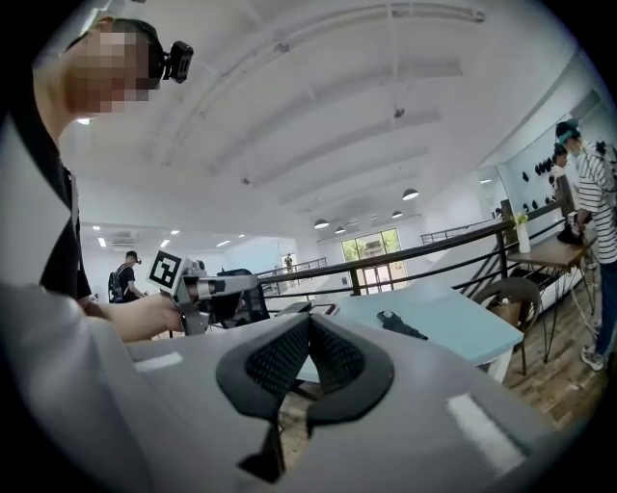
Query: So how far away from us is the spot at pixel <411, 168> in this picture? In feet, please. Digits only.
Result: 14.5
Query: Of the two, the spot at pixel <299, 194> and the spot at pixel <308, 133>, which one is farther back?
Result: spot at pixel <299, 194>
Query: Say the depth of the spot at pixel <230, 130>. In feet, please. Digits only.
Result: 6.8
